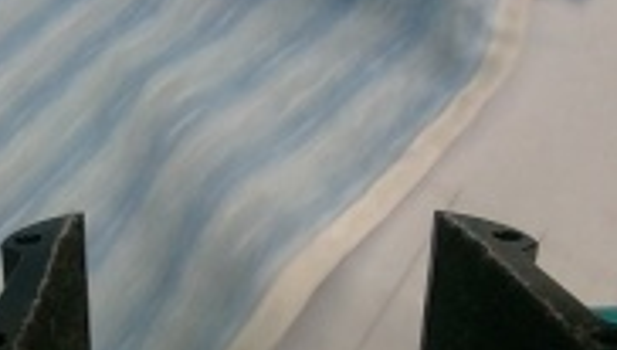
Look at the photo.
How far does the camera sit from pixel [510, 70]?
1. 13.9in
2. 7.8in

2. 7.8in

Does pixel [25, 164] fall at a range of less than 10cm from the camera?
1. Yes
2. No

2. No

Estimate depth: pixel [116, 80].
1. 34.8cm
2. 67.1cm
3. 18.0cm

3. 18.0cm

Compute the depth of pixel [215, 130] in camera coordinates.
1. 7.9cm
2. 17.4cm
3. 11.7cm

2. 17.4cm

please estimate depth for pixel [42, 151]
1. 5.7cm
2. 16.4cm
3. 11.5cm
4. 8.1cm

2. 16.4cm

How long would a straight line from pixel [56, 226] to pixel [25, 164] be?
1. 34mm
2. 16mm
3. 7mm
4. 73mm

4. 73mm

